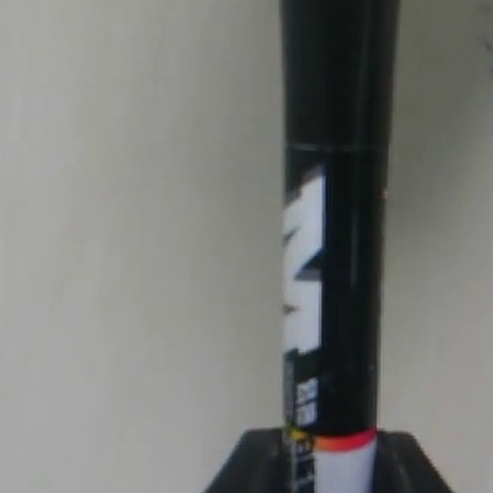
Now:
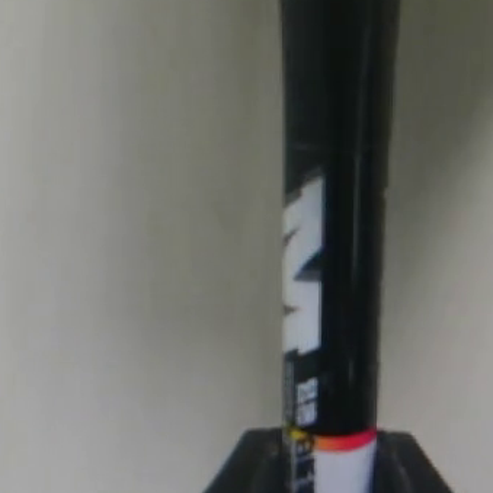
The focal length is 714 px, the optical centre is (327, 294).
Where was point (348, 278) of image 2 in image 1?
moved
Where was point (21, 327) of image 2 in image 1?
out of view
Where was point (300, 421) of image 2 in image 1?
moved
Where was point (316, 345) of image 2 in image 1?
moved
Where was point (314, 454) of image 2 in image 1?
moved
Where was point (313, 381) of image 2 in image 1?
moved
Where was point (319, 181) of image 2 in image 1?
moved
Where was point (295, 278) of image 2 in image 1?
moved
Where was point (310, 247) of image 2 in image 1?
moved
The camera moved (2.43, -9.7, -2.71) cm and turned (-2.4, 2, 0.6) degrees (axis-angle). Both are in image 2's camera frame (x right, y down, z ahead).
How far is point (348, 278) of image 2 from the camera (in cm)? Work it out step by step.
Match in image 1: it moved, so can't triangulate
Depth by eye ≈ 8.8 cm
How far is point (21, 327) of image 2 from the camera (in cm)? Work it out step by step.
Match in image 1: out of view, so can't triangulate
Depth by eye ≈ 14.6 cm
